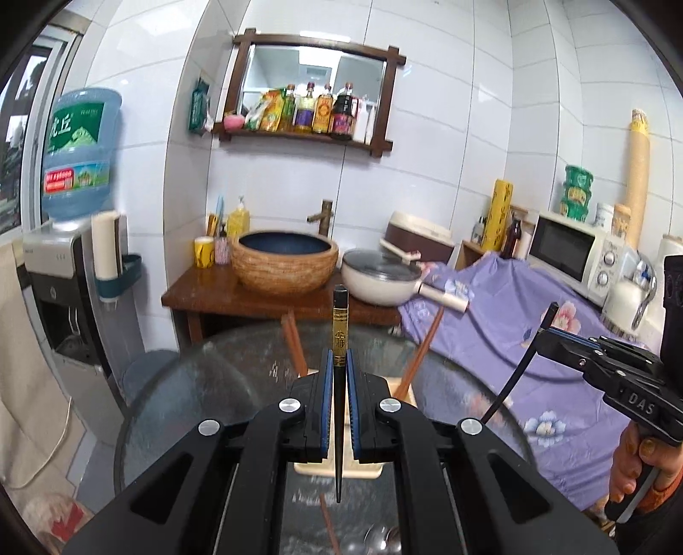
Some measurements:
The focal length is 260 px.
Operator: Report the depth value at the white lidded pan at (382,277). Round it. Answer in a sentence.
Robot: The white lidded pan at (382,277) is at a depth of 32 in.
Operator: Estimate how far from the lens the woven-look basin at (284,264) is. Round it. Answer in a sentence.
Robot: In camera coordinates, the woven-look basin at (284,264) has a depth of 30 in.
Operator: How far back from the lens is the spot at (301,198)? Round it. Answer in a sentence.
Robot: The camera is separated from the spot at (301,198) by 43 in.
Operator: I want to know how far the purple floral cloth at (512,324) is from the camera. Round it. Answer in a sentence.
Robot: From the viewpoint of this photo, the purple floral cloth at (512,324) is 32 in away.
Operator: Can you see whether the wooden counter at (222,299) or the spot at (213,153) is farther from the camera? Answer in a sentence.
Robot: Between the wooden counter at (222,299) and the spot at (213,153), the object deeper in the scene is the spot at (213,153).
